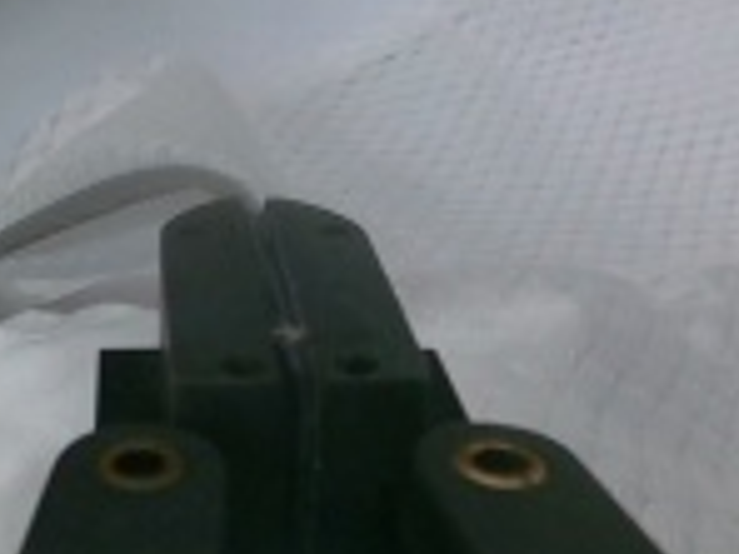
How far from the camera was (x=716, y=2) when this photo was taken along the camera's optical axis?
0.325 meters

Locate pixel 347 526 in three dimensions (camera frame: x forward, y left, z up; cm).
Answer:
(8.2, 0.2, -1.8)

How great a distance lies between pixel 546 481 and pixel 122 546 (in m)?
0.028

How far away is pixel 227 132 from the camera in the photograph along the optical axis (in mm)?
297

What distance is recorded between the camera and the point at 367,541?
82mm

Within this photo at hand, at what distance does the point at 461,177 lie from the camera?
0.292 meters

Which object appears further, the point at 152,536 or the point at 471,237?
the point at 471,237

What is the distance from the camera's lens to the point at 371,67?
0.313 metres

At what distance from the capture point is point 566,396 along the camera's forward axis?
10.17 inches

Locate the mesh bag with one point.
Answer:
[721,177]

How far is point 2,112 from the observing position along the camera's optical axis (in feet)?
1.000

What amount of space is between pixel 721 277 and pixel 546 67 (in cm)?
7.6

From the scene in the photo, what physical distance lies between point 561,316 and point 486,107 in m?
0.067

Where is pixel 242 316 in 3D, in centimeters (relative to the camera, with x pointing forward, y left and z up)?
(9.0, 1.1, -0.3)

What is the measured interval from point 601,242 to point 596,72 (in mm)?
57

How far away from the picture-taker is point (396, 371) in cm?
8.3

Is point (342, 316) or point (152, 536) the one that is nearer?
point (152, 536)

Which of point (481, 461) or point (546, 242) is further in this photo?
point (546, 242)
